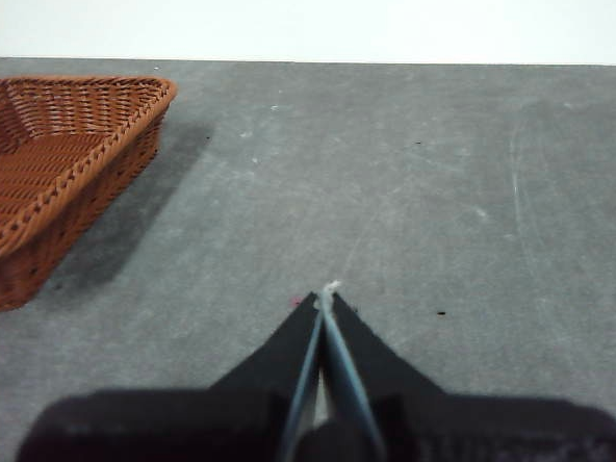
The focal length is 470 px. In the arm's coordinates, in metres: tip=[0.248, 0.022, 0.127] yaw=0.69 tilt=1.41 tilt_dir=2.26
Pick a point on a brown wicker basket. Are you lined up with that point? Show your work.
Brown wicker basket: pixel (72, 138)
Spot straight below the gripper: below the image
Offset right in the image ≈ -0.255 m
Offset up in the image ≈ 0.339 m
Image right, in the arm's axes = (cos(yaw), sin(yaw)) = (cos(0.69), sin(0.69)) = (0.771, 0.637)
Image up, in the arm's axes = (-sin(yaw), cos(yaw)) = (-0.637, 0.771)
Move = offset right × image right + offset up × image up = -0.255 × (0.771, 0.637) + 0.339 × (-0.637, 0.771) = (-0.413, 0.099) m
Goal = tip + move = (0.248, 0.022) + (-0.413, 0.099) = (-0.165, 0.121) m
Distance to move = √((-0.413)² + 0.099²) = 0.425 m
Lined up (within 0.02 m)? 0.425 ≥ 0.02, so no
